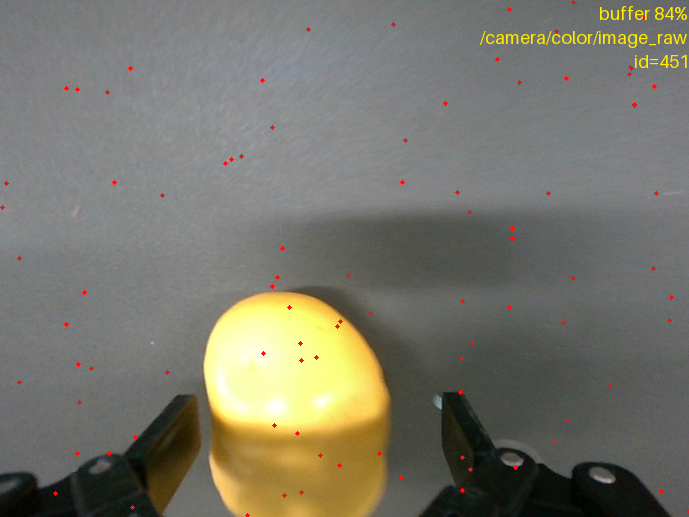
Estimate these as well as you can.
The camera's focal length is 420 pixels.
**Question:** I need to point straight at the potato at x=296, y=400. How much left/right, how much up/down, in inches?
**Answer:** left: 0.2 / up: 0.9

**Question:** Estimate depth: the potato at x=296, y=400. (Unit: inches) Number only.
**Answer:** 5.0

